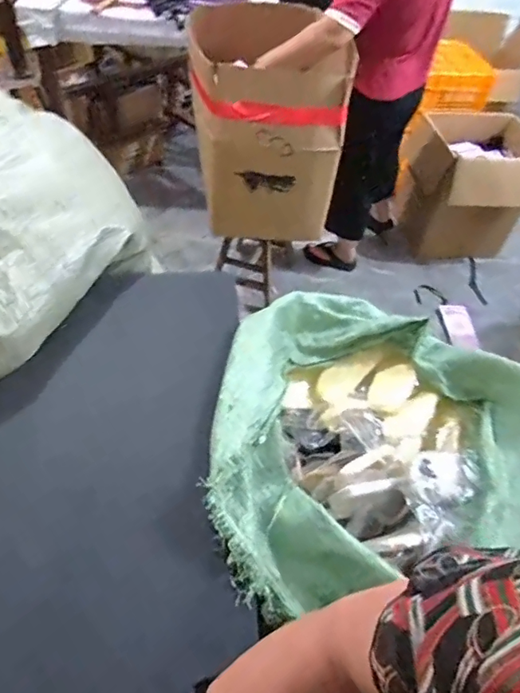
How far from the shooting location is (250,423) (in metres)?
0.798

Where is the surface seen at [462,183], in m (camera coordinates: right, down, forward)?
(0.944, -0.763, 2.256)

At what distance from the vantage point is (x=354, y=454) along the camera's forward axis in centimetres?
93.3

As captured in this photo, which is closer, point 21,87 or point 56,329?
point 56,329

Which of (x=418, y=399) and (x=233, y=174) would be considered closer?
(x=418, y=399)

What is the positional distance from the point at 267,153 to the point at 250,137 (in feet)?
0.229

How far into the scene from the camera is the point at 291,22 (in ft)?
4.804

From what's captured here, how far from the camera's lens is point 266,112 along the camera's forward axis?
135.2cm

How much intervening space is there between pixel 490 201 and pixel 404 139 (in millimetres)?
547

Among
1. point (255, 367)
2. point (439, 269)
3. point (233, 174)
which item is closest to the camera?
point (255, 367)

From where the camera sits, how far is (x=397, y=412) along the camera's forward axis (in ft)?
3.500

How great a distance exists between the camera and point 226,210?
1.586 meters

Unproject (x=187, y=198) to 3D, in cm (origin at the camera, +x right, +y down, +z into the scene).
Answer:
(-40.5, -82.0, 265.1)

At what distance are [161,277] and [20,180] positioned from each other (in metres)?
0.319

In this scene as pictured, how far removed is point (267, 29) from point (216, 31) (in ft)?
0.516

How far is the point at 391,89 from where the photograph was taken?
165.2 cm

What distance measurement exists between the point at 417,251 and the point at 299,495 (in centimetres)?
200.4

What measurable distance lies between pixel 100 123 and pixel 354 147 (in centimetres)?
129.2

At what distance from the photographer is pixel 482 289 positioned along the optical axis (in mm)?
2361

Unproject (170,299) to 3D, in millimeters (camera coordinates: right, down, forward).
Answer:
(-194, -101, 1030)

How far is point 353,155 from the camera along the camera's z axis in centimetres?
209.7

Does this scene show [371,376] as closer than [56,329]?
No

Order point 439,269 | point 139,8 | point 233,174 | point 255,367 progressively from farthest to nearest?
point 439,269 > point 139,8 > point 233,174 > point 255,367
